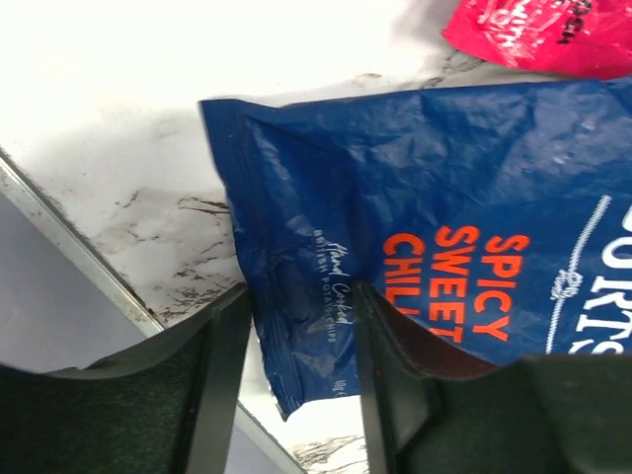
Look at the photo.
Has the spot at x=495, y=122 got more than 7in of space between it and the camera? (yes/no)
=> no
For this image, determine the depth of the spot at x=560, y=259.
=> 5.0in
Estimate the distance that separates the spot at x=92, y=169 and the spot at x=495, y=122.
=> 4.8in
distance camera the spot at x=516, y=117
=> 4.1in
